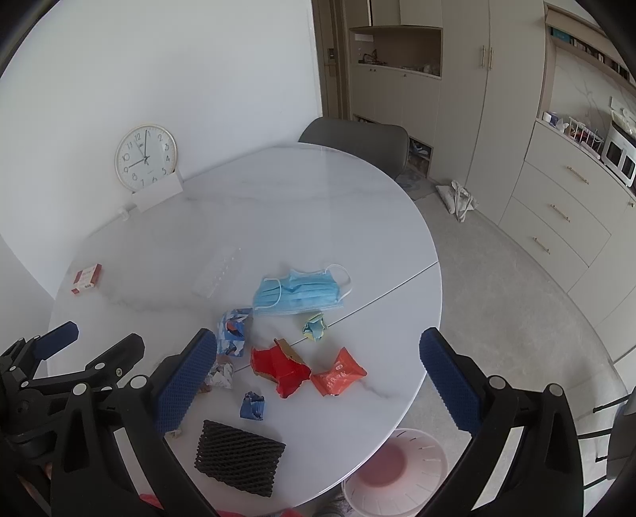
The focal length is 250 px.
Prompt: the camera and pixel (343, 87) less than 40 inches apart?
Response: No.

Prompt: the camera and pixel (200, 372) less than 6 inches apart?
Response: Yes.

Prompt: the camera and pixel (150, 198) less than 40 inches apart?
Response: Yes.

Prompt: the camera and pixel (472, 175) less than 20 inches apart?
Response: No.

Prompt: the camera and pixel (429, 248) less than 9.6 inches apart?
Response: No.

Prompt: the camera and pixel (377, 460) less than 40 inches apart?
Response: Yes.

